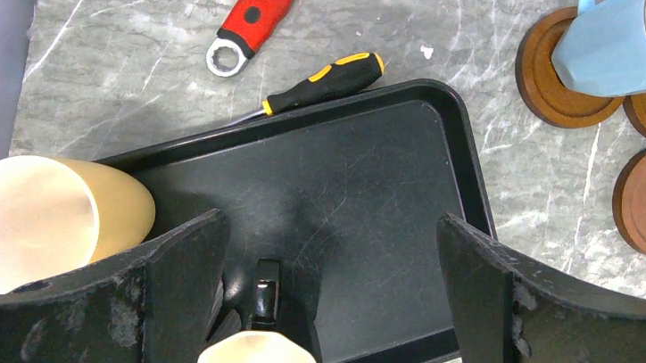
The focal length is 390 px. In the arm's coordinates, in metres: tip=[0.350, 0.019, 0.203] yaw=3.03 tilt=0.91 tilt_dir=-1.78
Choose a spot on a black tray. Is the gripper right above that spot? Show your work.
Black tray: at (333, 178)
Spot straight below the gripper: (313, 196)
Gap right in the picture ≈ 0.017 m
Gap up in the picture ≈ 0.015 m
Picture right, in the arm's axes = (cos(yaw), sin(yaw)) = (cos(3.03), sin(3.03)) = (-0.994, 0.111)
Picture up, in the arm's axes = (-sin(yaw), cos(yaw)) = (-0.111, -0.994)
Move = gap right * picture right + gap up * picture up = 0.017 * (-0.994, 0.111) + 0.015 * (-0.111, -0.994) = (-0.019, -0.013) m
Target = tip + move = (0.350, 0.019) + (-0.019, -0.013) = (0.331, 0.006) m
Length of the move = sqrt((-0.019)^2 + (-0.013)^2) = 0.023 m
Lined up (within 0.02 m)? 0.023 >= 0.02, so no
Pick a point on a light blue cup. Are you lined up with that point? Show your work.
Light blue cup: at (608, 65)
Spot straight below the gripper: (313, 196)
Gap right in the picture ≈ 0.210 m
Gap up in the picture ≈ 0.100 m
Picture right, in the arm's axes = (cos(yaw), sin(yaw)) = (cos(3.03), sin(3.03)) = (-0.994, 0.111)
Picture up, in the arm's axes = (-sin(yaw), cos(yaw)) = (-0.111, -0.994)
Move = gap right * picture right + gap up * picture up = 0.210 * (-0.994, 0.111) + 0.100 * (-0.111, -0.994) = (-0.220, -0.076) m
Target = tip + move = (0.350, 0.019) + (-0.220, -0.076) = (0.130, -0.057) m
Length of the move = sqrt((-0.220)^2 + (-0.076)^2) = 0.233 m
Lined up (within 0.02 m)? 0.233 >= 0.02, so no
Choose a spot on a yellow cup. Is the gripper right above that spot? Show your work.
Yellow cup: at (62, 210)
Spot straight below the gripper: (313, 196)
Gap right in the picture ≈ -0.182 m
Gap up in the picture ≈ -0.009 m
Picture right, in the arm's axes = (cos(yaw), sin(yaw)) = (cos(3.03), sin(3.03)) = (-0.994, 0.111)
Picture up, in the arm's axes = (-sin(yaw), cos(yaw)) = (-0.111, -0.994)
Move = gap right * picture right + gap up * picture up = -0.182 * (-0.994, 0.111) + (-0.009) * (-0.111, -0.994) = (0.182, -0.011) m
Target = tip + move = (0.350, 0.019) + (0.182, -0.011) = (0.532, 0.008) m
Length of the move = sqrt(0.182^2 + (-0.011)^2) = 0.182 m
Lined up (within 0.02 m)? 0.182 >= 0.02, so no
